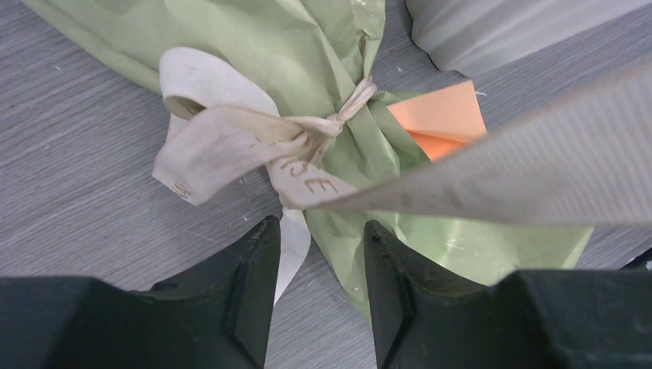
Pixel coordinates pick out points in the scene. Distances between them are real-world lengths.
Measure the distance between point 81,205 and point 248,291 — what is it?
14.8 centimetres

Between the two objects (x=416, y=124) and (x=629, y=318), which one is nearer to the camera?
(x=629, y=318)

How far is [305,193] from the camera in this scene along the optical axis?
0.12 metres

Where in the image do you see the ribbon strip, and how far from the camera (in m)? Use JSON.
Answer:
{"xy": [500, 164], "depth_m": 0.069}

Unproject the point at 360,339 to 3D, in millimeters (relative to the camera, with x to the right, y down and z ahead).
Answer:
(23, 101, 219)

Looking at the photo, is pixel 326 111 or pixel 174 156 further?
pixel 326 111

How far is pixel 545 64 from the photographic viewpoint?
238 mm

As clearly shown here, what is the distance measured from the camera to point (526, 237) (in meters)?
0.21

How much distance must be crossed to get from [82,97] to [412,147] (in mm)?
176

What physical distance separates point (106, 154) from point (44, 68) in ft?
0.18

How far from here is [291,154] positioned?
0.13m

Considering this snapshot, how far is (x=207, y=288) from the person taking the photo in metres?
0.07

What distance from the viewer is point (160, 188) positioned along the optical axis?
0.19 metres

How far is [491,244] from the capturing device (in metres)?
0.21

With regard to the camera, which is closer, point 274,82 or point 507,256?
point 274,82

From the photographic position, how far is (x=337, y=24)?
137mm

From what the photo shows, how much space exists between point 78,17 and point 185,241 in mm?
119

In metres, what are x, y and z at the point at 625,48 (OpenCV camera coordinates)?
(0.229, -0.106, 0.252)
